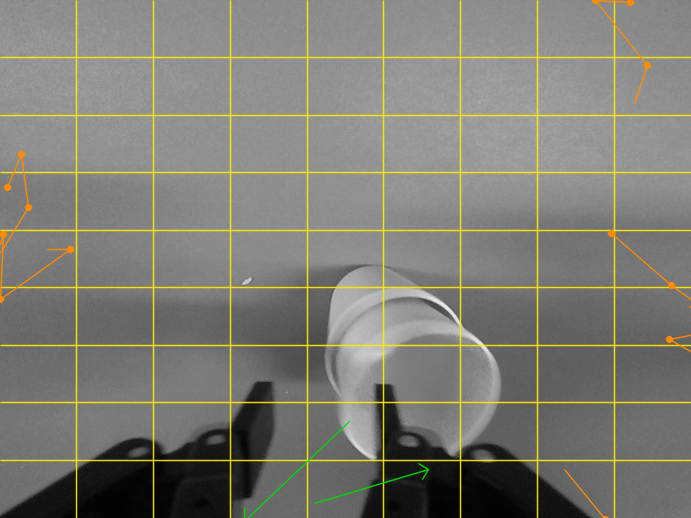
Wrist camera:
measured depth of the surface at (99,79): 9.7 in
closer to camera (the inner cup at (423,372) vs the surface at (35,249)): The inner cup at (423,372)
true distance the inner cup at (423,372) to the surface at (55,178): 9.8 in
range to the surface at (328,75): 10.2 in
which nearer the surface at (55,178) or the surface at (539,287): The surface at (55,178)
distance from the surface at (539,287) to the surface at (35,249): 13.8 in
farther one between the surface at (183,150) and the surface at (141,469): The surface at (183,150)
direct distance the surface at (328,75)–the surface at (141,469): 9.2 in
